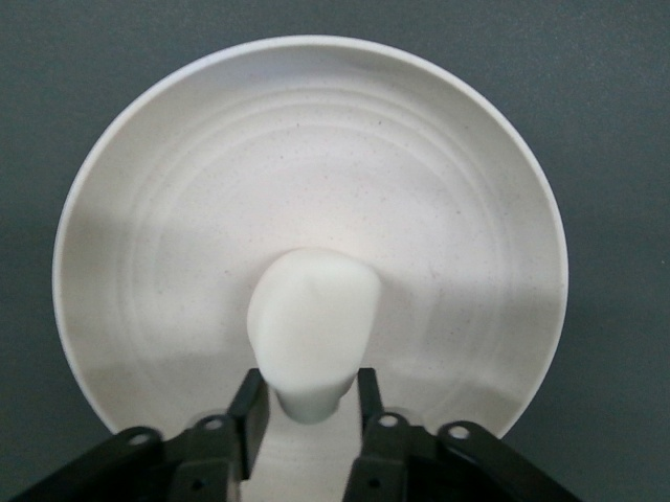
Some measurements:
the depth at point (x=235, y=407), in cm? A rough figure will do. 13 cm
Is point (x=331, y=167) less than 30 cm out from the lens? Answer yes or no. yes
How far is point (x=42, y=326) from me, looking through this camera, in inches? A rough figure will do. 7 in
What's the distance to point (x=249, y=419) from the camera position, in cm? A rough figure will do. 13 cm
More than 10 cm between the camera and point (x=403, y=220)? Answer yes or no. yes
